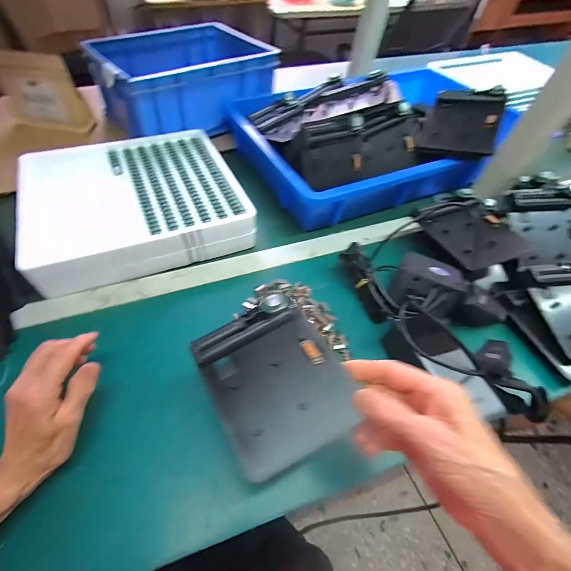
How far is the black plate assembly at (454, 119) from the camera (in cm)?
50.5
